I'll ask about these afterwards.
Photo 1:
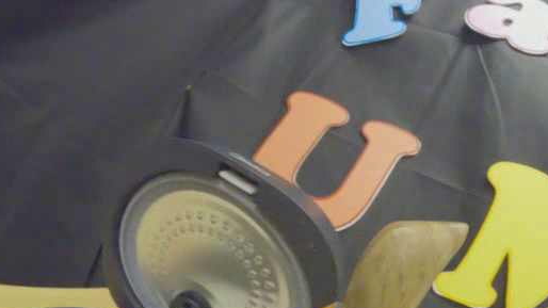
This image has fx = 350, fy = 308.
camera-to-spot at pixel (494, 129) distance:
56.6 centimetres
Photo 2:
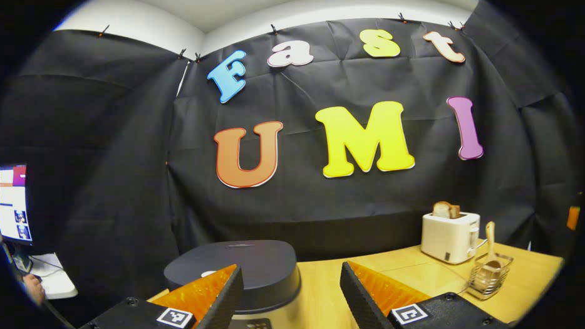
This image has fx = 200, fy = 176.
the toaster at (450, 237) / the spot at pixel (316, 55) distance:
97.5 centimetres
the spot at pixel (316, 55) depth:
80.5 centimetres
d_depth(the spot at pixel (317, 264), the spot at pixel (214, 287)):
54.3 centimetres
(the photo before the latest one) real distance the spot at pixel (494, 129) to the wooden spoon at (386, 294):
62.6 centimetres
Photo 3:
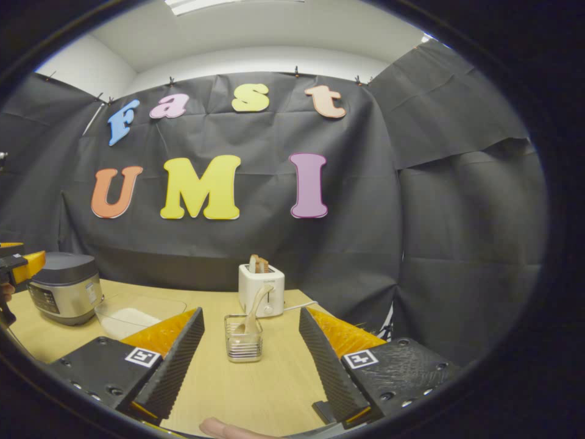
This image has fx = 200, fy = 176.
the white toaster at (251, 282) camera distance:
52.2 centimetres
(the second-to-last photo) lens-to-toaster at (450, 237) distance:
40.4 centimetres
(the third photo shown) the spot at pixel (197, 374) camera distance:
22.0 centimetres
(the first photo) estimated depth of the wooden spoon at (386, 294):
8.0 centimetres
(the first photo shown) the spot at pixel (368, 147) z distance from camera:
67.5 centimetres
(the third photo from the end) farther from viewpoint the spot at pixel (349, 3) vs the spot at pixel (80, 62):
the spot at pixel (349, 3)
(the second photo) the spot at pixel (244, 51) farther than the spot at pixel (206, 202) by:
17.6 centimetres
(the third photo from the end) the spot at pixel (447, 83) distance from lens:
66.8 centimetres
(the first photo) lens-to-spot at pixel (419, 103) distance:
67.7 centimetres
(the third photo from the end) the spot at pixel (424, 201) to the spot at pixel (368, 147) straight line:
17.2 centimetres
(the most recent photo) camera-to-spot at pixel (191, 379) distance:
20.2 centimetres
